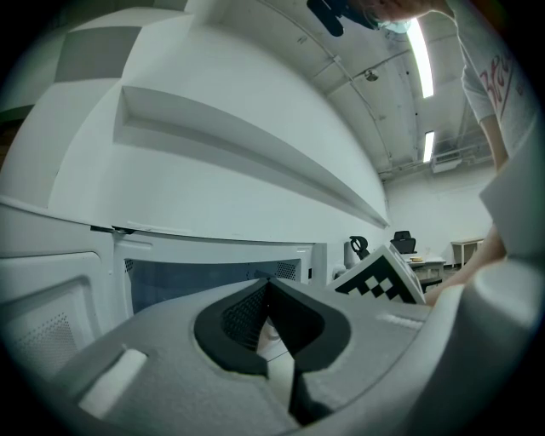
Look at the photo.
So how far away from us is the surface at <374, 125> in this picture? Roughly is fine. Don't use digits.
seventy inches
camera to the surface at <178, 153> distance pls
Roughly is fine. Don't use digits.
seventeen inches
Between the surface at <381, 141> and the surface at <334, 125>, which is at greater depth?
the surface at <381, 141>
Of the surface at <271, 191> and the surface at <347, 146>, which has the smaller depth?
the surface at <271, 191>
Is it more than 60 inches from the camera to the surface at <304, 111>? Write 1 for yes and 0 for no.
0
